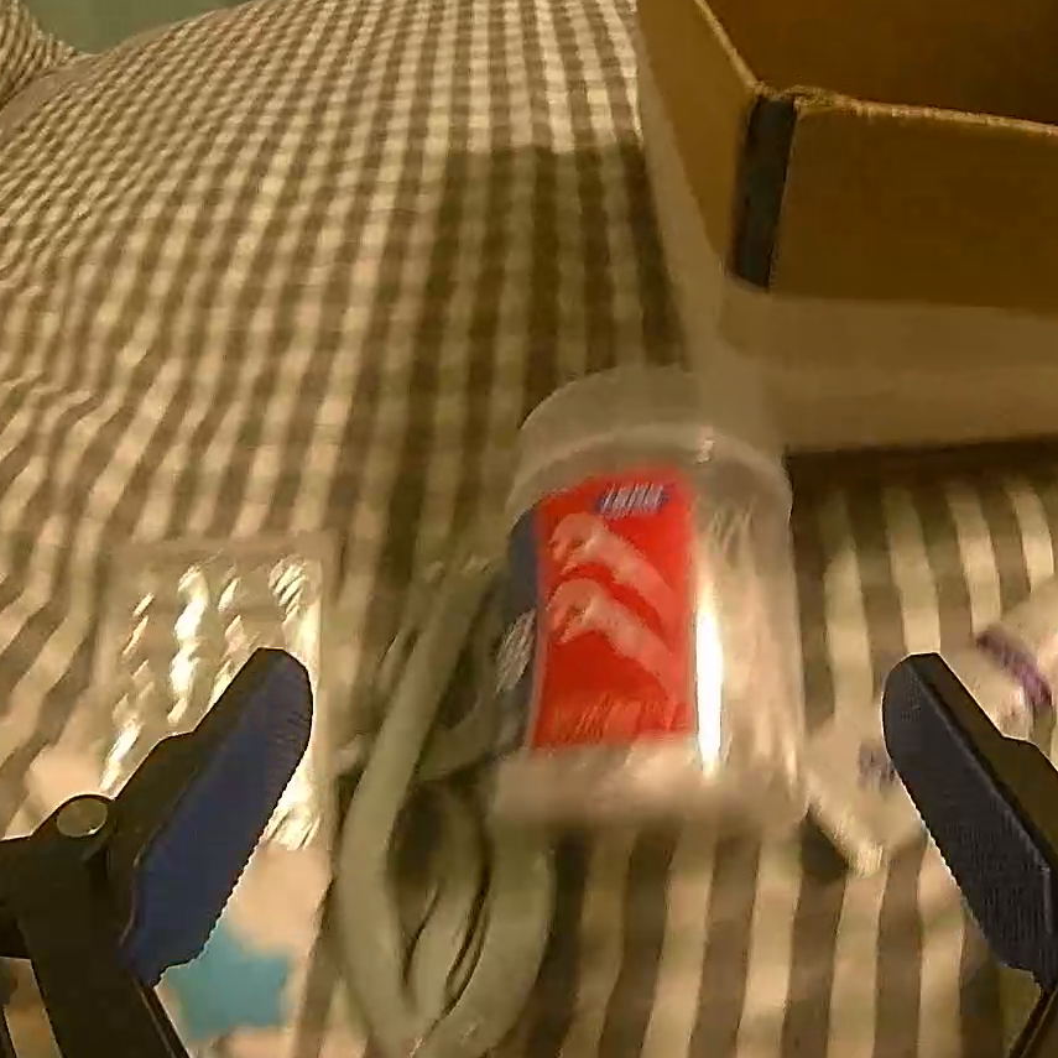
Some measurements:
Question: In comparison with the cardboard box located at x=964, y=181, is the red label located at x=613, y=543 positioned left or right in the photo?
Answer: Left

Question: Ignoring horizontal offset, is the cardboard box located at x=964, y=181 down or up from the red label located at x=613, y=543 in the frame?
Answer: Up

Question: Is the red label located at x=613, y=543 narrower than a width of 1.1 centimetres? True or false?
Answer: False

